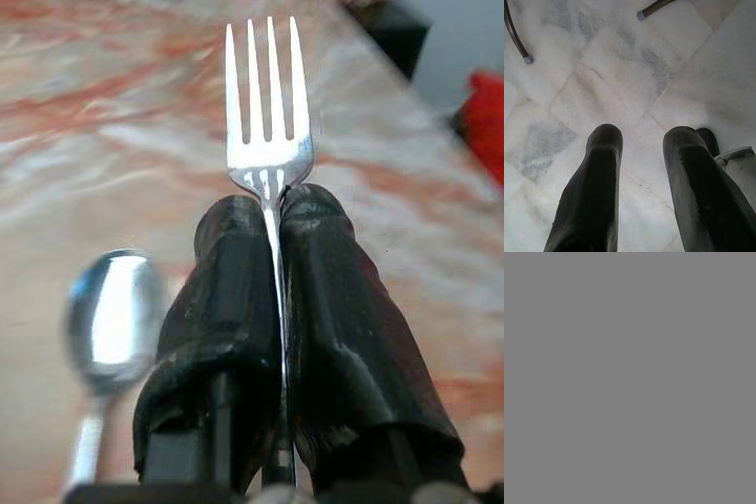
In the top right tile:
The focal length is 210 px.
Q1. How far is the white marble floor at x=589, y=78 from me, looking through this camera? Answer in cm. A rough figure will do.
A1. 61

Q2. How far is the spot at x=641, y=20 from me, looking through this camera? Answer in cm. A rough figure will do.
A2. 56

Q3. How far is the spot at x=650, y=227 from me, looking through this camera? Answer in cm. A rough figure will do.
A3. 61

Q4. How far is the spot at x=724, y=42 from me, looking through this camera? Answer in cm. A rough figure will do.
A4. 53

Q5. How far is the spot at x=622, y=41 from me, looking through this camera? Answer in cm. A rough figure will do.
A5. 58

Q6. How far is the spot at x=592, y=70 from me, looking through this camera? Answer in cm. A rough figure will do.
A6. 60

